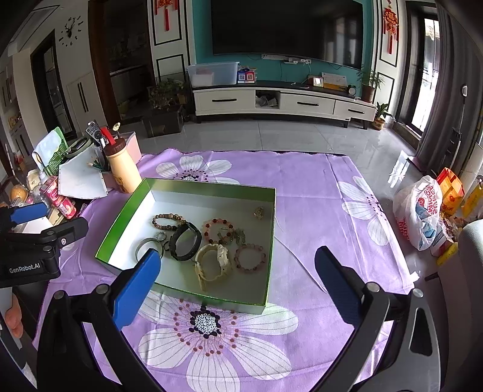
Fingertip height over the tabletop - 17.9 cm
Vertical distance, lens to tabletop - 29.6 cm
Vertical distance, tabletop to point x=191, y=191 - 4.7 cm
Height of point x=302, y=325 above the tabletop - 0.0 cm
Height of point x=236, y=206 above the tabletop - 1.7 cm
